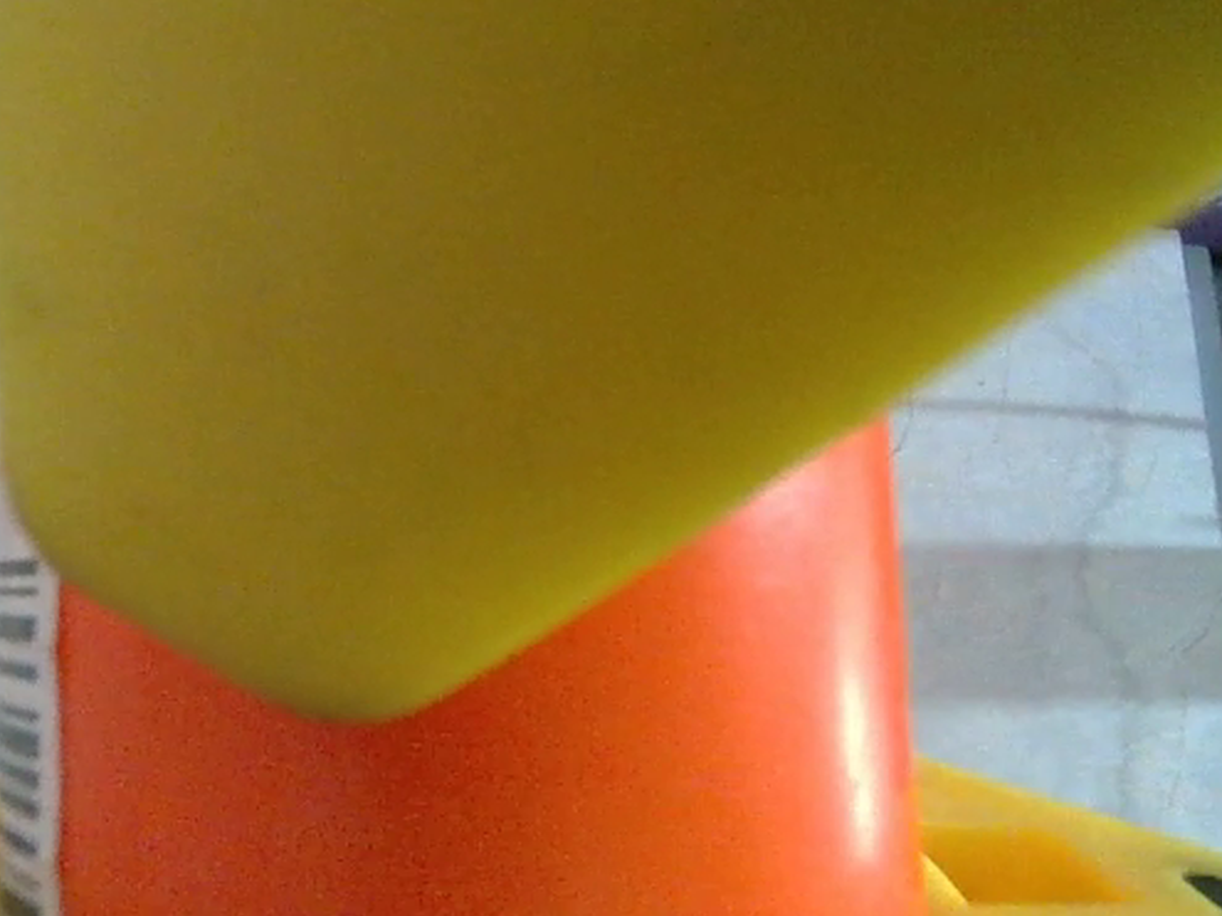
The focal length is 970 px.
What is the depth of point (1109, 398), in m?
0.423
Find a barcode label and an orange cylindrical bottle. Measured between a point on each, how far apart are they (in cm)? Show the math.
Barcode label: pixel (18, 788), depth ≈ 5.3 cm
Orange cylindrical bottle: pixel (660, 808), depth ≈ 4.5 cm
Difference across the image ≈ 3.4 cm
Depth difference = 5.3 - 4.5 = 0.8 cm
Distance = √(difference across the image² + depth difference²) = √(3.4² + 0.8²) = 3.5 cm
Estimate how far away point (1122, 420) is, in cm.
41.1
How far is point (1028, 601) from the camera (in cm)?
34.3
